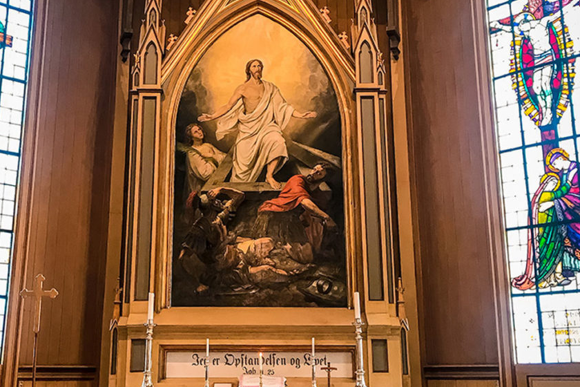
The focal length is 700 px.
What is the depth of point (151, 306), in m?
6.512
